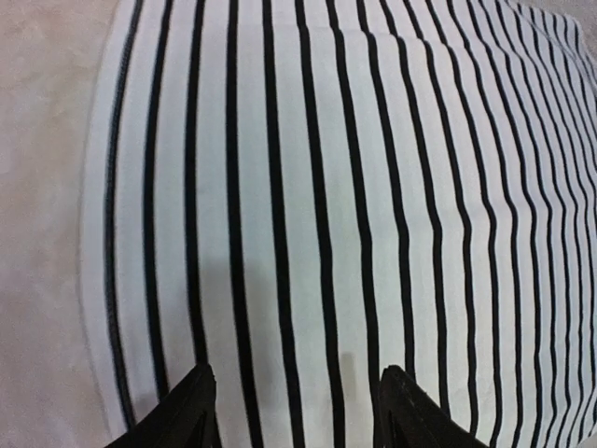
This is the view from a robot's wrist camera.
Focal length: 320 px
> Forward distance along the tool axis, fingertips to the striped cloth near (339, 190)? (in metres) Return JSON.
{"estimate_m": 0.072}
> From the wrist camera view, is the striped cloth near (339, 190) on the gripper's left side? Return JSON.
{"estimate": false}
